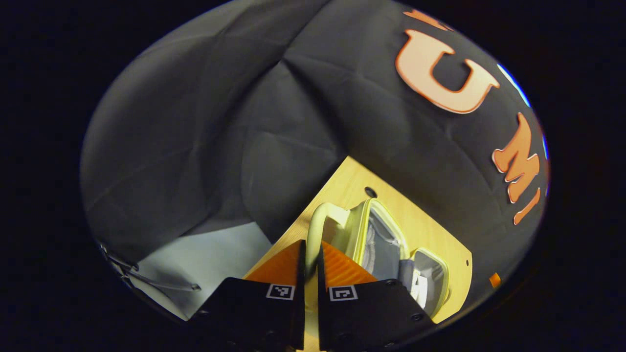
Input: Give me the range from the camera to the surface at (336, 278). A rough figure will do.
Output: Close to 3 inches.
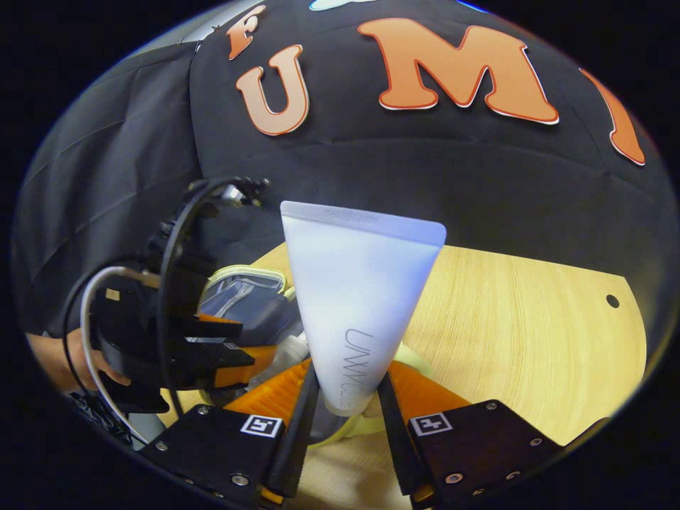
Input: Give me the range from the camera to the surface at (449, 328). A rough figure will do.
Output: Close to 13 inches.
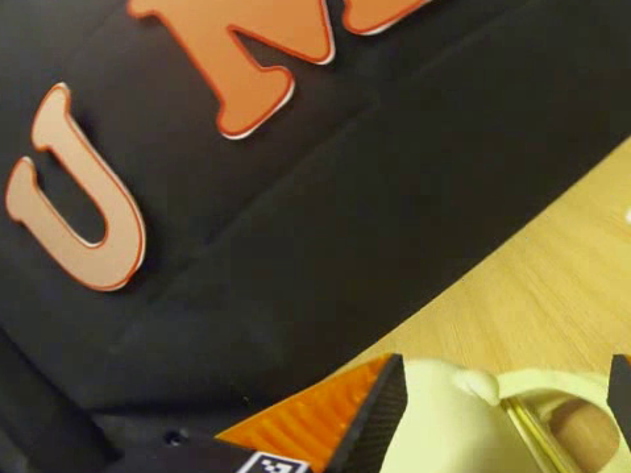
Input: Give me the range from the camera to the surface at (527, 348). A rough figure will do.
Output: Close to 17 inches.
